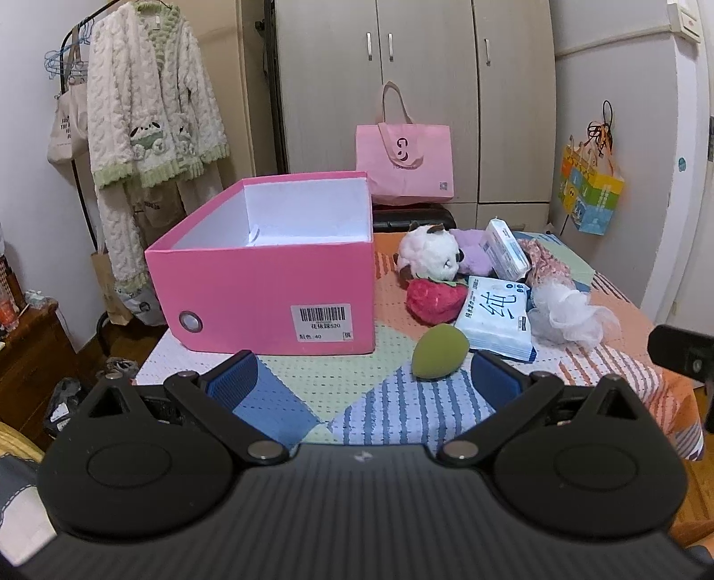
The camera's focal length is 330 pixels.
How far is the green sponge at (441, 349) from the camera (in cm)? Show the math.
True size ≈ 5.1 cm
Edges: (421, 380), (456, 328)
Apparent size = sqrt((456 - 421)^2 + (380 - 328)^2) = 63 px
Depth = focal length * true size / apparent size = 330 * 5.1 / 63 = 26.7 cm
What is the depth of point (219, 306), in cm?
27.4
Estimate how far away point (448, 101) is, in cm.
104.1
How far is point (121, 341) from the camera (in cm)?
130.1
